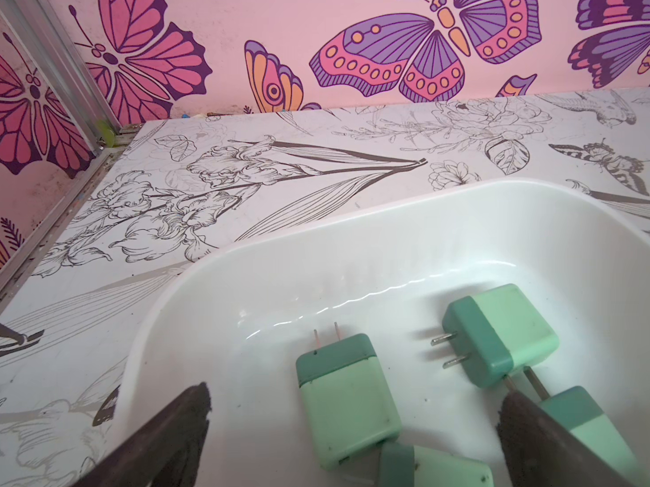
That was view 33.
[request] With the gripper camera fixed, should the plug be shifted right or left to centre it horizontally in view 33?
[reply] left
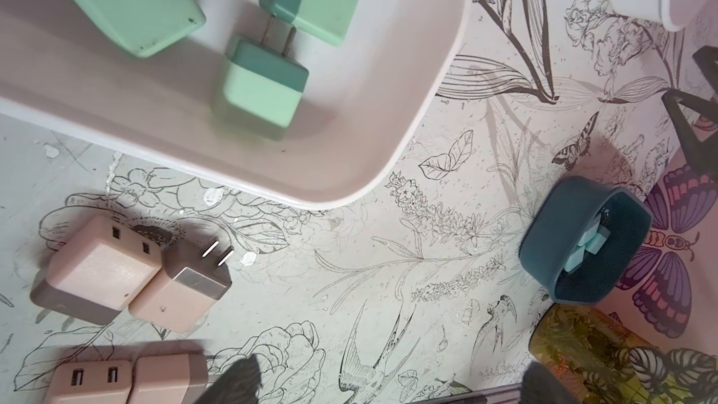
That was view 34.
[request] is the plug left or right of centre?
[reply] left
